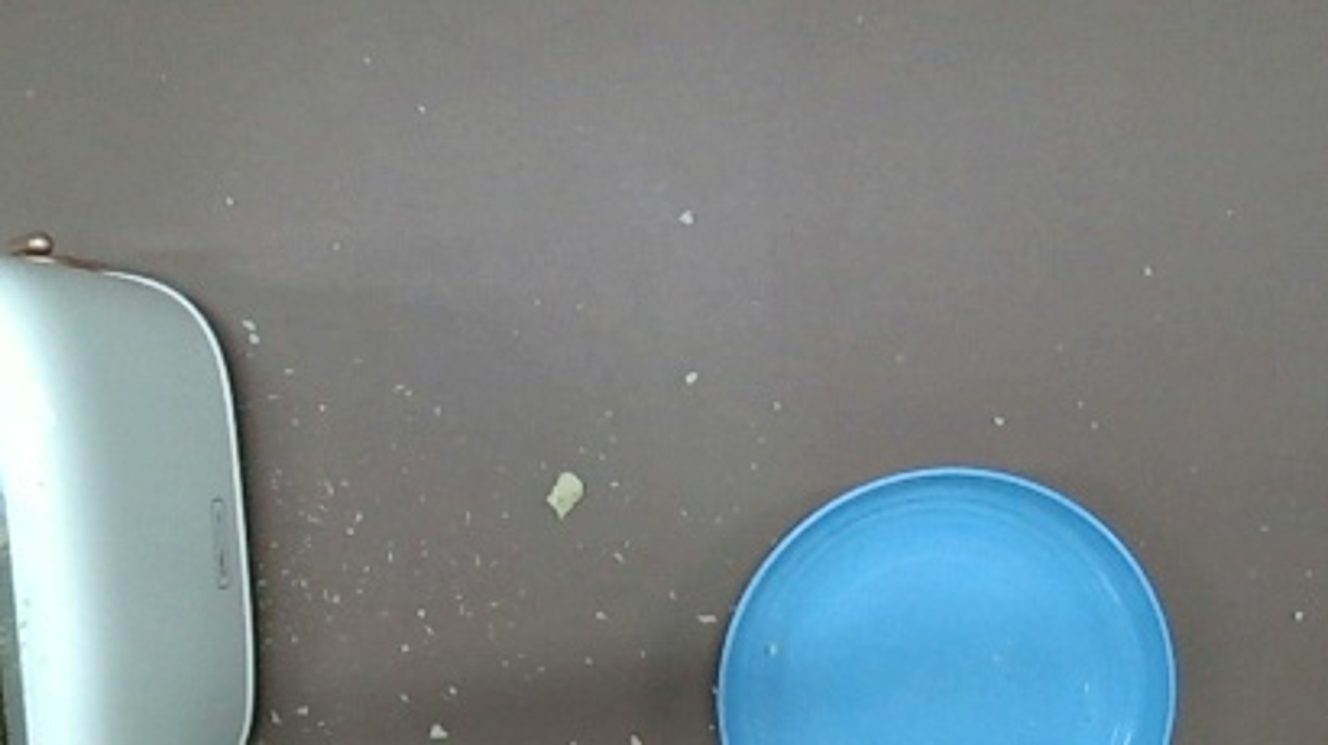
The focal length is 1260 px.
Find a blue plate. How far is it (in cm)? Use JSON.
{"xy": [947, 662], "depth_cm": 55.7}
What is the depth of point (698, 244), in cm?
54.9
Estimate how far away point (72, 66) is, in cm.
54.3
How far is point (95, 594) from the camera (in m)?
0.412
